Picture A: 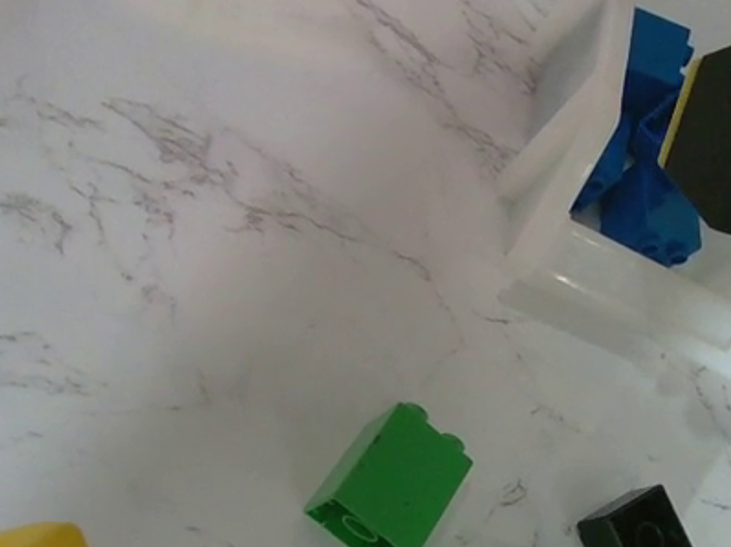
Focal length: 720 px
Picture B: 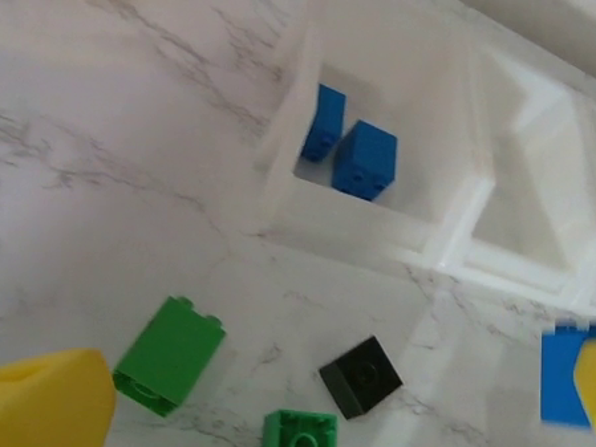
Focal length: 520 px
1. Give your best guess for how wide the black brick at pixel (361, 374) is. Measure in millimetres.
Somewhere near 36 mm.
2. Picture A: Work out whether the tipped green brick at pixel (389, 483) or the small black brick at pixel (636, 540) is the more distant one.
It's the small black brick.
